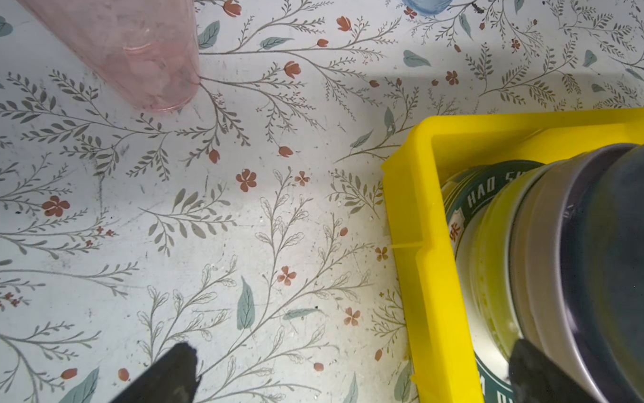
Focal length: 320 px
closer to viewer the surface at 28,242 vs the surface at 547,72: The surface at 28,242.
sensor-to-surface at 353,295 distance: 0.27 metres.
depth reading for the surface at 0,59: 0.25 metres.
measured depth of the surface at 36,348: 0.23 metres.
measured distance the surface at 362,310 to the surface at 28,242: 0.24 metres.
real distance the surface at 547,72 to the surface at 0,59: 0.52 metres.
